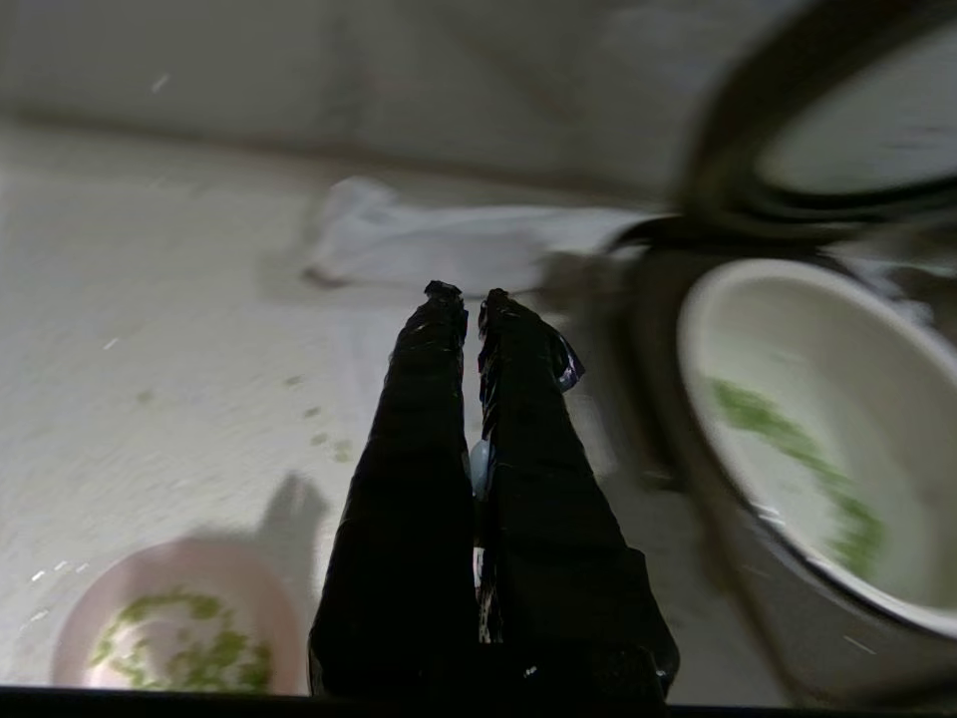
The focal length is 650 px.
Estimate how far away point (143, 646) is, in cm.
35.5
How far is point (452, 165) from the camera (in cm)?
60.2
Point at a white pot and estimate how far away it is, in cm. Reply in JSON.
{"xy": [890, 485], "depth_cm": 44.0}
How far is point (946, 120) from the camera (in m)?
0.364
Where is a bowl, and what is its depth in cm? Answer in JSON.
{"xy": [181, 624], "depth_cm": 36.8}
